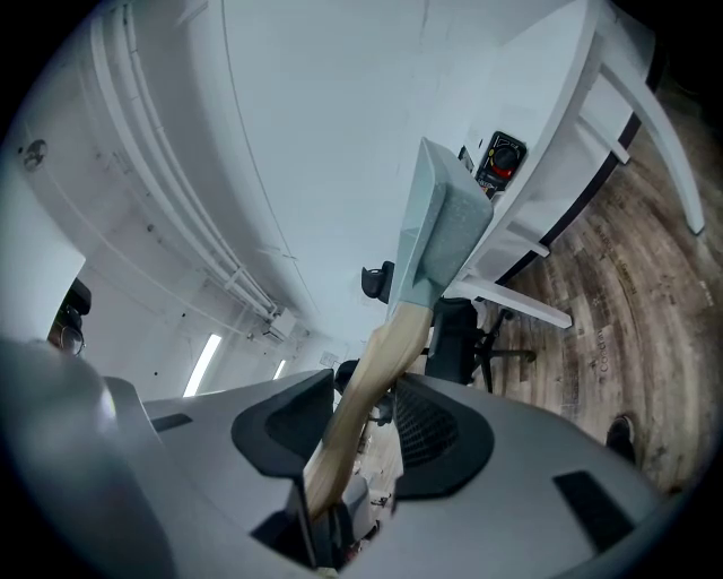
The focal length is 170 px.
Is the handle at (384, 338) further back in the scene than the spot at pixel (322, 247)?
No.
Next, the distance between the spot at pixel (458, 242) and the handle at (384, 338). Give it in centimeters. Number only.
6.7
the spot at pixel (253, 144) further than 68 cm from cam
Yes.
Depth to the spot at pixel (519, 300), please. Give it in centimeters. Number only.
57.1
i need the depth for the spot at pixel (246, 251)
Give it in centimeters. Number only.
232.5
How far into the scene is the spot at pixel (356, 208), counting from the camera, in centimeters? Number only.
117.3
